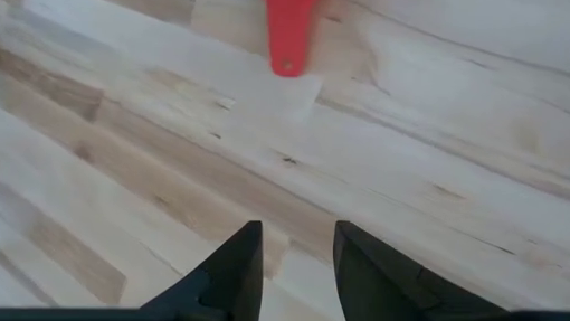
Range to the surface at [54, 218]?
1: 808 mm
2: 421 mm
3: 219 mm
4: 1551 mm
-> 2
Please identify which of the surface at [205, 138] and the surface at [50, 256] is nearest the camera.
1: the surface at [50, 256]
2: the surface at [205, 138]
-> 2
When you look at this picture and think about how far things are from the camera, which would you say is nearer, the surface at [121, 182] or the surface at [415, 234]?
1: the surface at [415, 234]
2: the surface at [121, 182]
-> 1
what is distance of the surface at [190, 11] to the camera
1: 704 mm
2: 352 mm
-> 2
